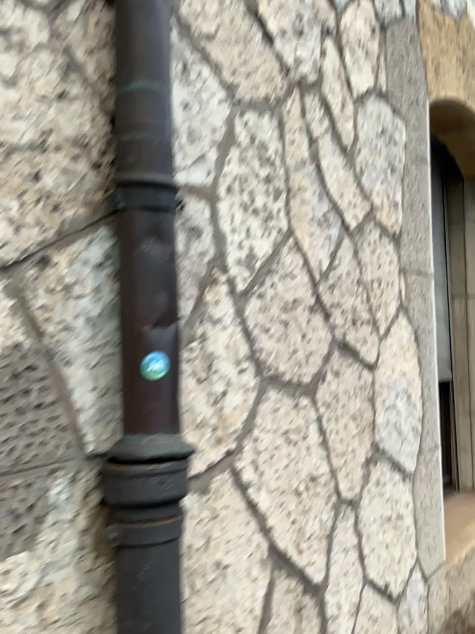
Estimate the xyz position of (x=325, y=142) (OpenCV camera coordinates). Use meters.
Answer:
(0.25, -0.50, 1.92)

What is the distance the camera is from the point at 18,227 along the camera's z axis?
1032 millimetres

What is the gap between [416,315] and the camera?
98.2 inches

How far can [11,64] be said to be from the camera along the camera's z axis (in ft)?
3.38

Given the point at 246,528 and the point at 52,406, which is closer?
the point at 52,406

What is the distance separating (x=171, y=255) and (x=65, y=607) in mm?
593

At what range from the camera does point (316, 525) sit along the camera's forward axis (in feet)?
5.73

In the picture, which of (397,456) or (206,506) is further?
(397,456)

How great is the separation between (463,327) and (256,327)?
2631 mm

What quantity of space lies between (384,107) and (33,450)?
1803 mm

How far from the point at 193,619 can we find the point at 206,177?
2.96ft

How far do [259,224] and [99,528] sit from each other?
0.80 m

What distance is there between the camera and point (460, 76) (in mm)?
3149

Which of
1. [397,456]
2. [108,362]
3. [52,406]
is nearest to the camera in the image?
[52,406]

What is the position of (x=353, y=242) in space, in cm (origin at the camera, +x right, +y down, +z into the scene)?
(36, -23, 205)

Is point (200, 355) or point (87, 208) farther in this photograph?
point (200, 355)

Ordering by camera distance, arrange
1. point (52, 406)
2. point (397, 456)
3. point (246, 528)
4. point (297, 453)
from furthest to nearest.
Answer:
point (397, 456)
point (297, 453)
point (246, 528)
point (52, 406)

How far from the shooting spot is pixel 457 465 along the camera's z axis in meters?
3.88

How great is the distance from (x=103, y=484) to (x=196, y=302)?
435 millimetres

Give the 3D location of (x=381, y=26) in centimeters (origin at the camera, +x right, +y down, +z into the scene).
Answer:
(51, -103, 234)

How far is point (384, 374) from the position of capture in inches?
87.5

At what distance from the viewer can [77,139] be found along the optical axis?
113cm

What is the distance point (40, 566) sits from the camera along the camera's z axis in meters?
1.05
